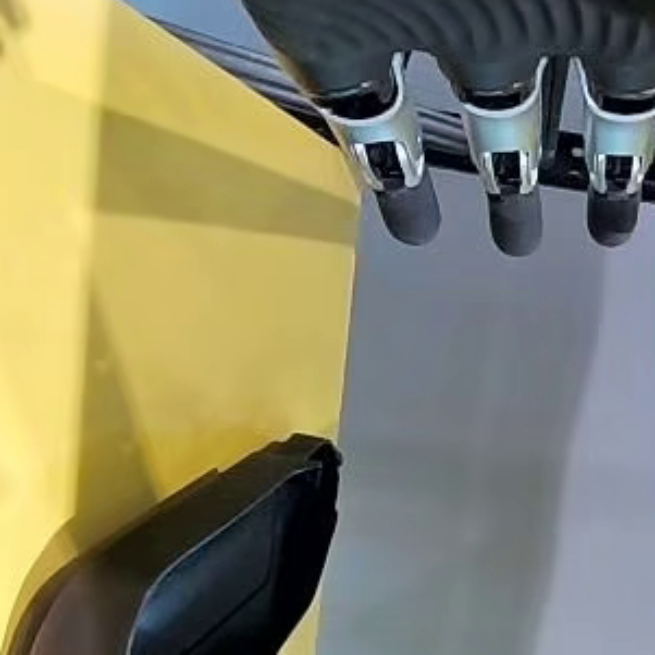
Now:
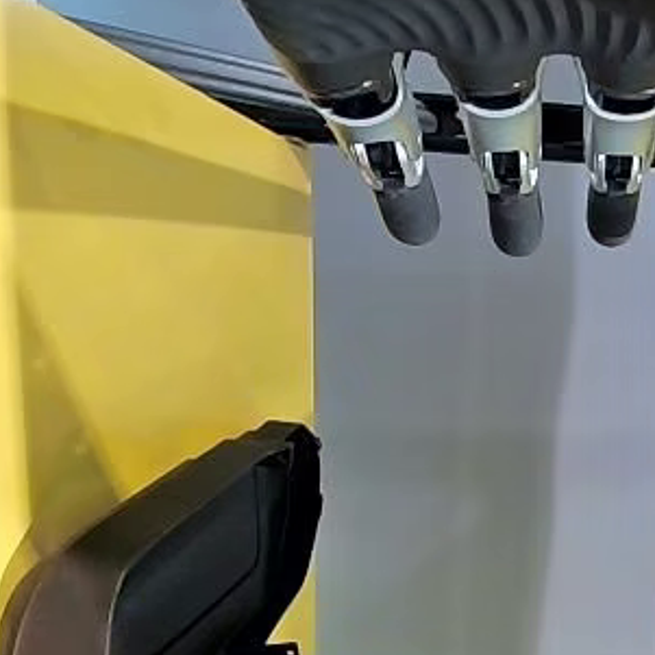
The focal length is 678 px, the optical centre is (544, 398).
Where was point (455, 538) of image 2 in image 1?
[459, 557]
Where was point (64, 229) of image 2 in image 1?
[137, 233]
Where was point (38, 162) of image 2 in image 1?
[121, 167]
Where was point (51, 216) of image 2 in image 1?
[126, 220]
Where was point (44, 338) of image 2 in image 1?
[107, 337]
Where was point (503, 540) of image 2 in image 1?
[507, 563]
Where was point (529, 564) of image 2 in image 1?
[531, 590]
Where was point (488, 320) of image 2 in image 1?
[513, 343]
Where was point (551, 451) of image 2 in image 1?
[563, 478]
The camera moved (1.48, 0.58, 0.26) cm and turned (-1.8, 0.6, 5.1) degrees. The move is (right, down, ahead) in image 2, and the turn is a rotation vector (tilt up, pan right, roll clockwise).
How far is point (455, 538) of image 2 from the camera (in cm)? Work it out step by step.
Same point in image 1: (459, 557)
Lens distortion: small
Without the rotation = (459, 557) rotated by (1.8, -0.6, -5.1) degrees = (466, 542)
Parallax in x = 466 − 455 = 11 px
Pixels from centre = 466 − 544 = -78 px
Depth = (focal length × move right − pixels from centre × move ahead) ÷ parallax = (678 × 1.48 − (-78) × 0.26) ÷ 11 = (1003.44 − (-20.28)) ÷ 11 = 1023.72 ÷ 11 = 93.1 cm
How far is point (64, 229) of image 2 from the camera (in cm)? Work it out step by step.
Same point in image 1: (137, 233)
Lens distortion: small
Without the rotation = (137, 233) rotated by (1.8, -0.6, -5.1) degrees = (110, 247)
Parallax in x = 110 − 64 = 46 px
Pixels from centre = 110 − 544 = -434 px
Depth = (focal length × move right − pixels from centre × move ahead) ÷ parallax = (678 × 1.48 − (-434) × 0.26) ÷ 46 = (1003.44 − (-112.84)) ÷ 46 = 1116.28 ÷ 46 = 24.3 cm
